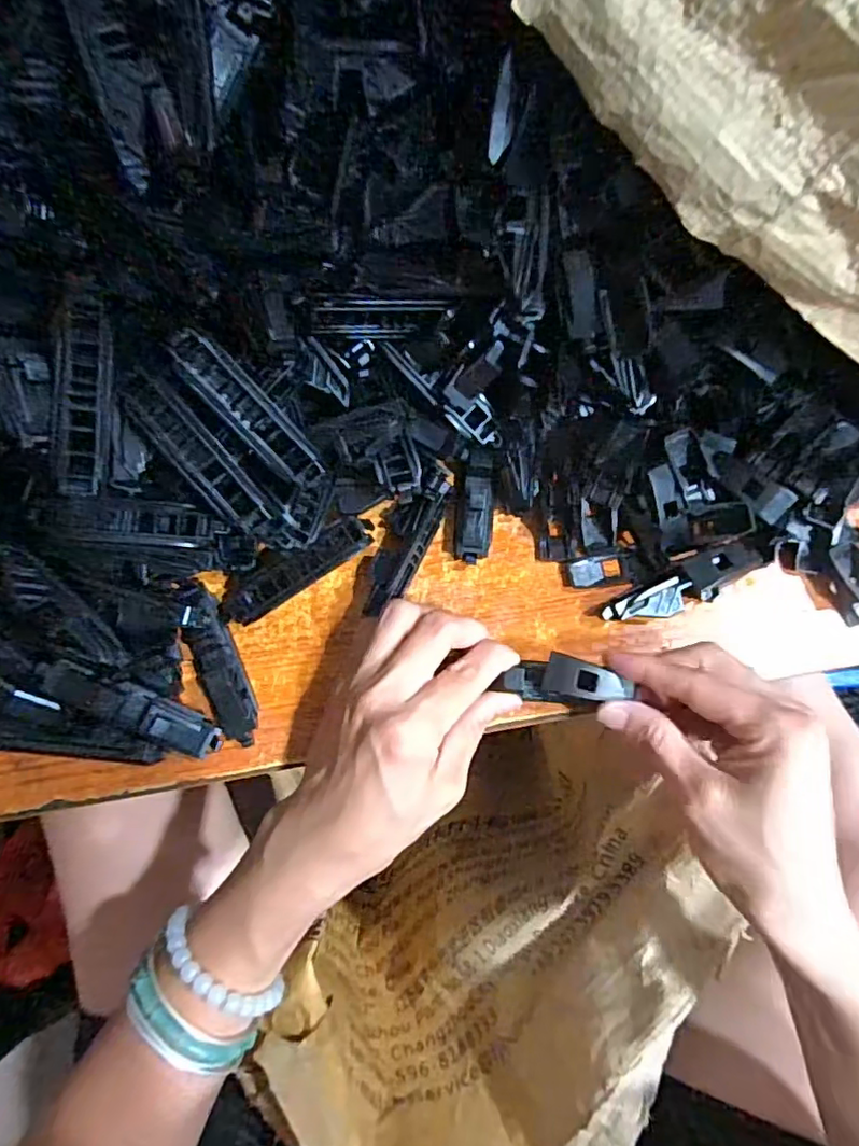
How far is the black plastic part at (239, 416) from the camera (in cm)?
24.9
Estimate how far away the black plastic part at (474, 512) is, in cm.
30.9
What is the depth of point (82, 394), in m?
0.23
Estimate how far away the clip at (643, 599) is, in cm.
30.5
